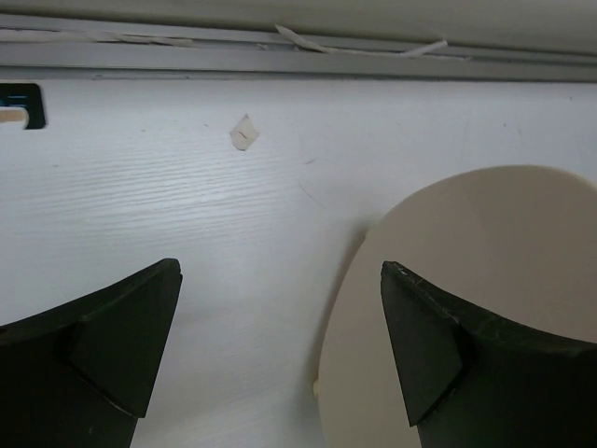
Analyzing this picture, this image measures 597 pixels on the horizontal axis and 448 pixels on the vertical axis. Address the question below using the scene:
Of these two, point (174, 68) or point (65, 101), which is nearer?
point (65, 101)

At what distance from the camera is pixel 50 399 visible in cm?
7.2

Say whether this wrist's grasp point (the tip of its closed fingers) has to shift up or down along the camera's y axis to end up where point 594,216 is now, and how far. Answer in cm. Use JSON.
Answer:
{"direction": "up", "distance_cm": 2.3}

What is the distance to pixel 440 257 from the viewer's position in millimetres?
264

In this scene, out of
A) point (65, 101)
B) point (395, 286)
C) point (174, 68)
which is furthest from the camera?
point (174, 68)

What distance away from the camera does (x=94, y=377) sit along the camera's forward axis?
0.287 feet

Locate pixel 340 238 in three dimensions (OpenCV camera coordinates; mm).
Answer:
(48, 11, 366)

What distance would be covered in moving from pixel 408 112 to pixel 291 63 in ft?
0.471

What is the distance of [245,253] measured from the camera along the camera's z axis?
328mm

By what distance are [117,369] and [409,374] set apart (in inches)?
3.36

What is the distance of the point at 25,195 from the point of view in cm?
26.6

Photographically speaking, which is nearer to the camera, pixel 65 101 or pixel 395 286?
pixel 395 286

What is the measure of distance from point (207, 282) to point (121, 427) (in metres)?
0.213

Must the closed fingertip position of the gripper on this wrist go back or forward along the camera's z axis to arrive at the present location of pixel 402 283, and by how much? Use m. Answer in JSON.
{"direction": "back", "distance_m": 0.030}

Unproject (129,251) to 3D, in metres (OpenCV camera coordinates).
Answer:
(-0.129, 0.019, 0.291)

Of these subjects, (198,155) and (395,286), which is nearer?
(395,286)

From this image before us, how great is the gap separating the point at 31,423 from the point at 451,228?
0.258m

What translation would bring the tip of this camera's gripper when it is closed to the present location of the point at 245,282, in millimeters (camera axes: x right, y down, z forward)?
(-35, 32, 177)

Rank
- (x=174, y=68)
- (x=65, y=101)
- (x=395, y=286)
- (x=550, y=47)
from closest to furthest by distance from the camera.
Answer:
(x=395, y=286) → (x=65, y=101) → (x=174, y=68) → (x=550, y=47)

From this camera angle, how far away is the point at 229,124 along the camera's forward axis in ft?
1.081

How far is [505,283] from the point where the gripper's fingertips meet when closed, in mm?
152

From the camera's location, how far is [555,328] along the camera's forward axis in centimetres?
18.9

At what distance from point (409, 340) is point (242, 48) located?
32.3cm

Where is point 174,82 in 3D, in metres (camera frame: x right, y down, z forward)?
(-0.100, -0.124, 0.312)

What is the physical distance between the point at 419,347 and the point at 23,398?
93 millimetres

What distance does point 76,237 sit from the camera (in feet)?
0.909

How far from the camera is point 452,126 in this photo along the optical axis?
1.430 ft
